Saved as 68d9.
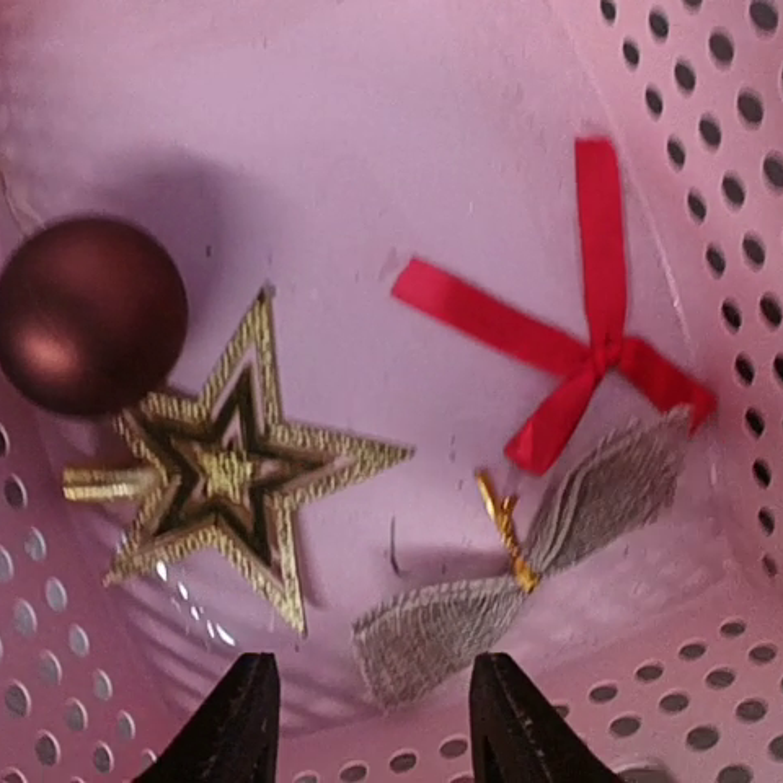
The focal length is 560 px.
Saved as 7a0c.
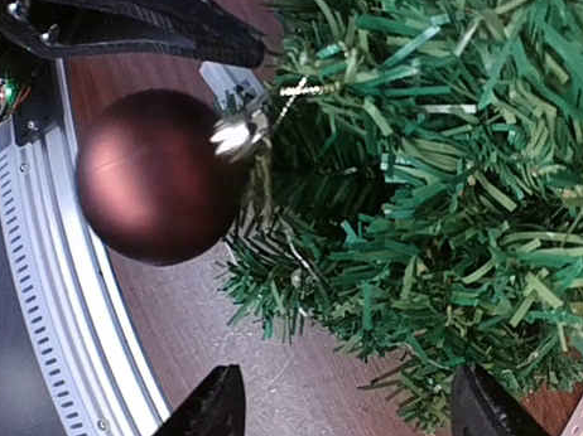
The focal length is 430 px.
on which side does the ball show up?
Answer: Left.
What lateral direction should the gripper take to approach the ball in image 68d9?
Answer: Left.
